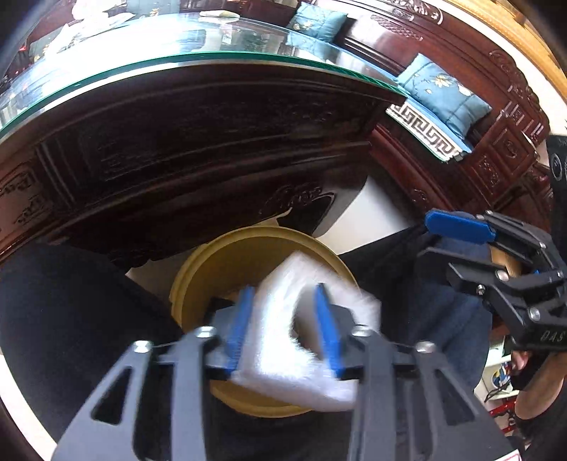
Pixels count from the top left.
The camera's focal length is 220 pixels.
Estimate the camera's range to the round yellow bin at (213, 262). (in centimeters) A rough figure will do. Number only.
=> 32
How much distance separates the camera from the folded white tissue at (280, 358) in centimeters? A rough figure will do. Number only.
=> 8
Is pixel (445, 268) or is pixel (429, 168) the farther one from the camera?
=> pixel (429, 168)
